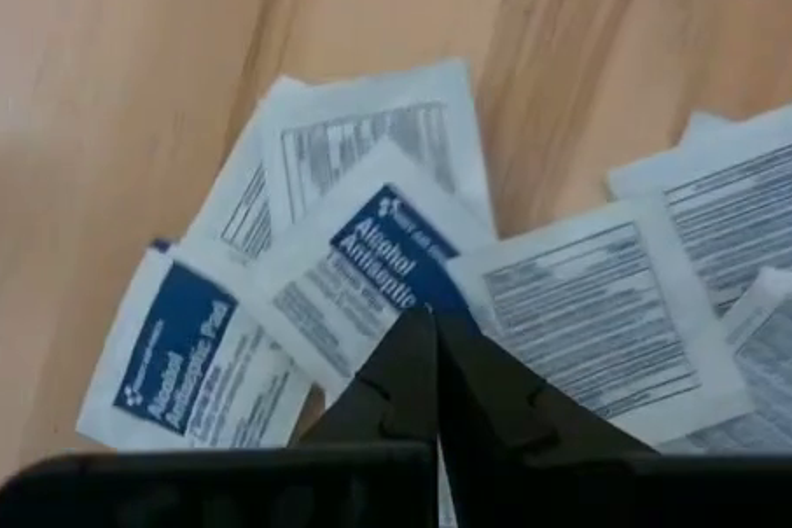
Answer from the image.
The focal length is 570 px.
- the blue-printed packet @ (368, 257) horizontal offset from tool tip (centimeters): 1.4 left
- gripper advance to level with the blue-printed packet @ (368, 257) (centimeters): 1.2
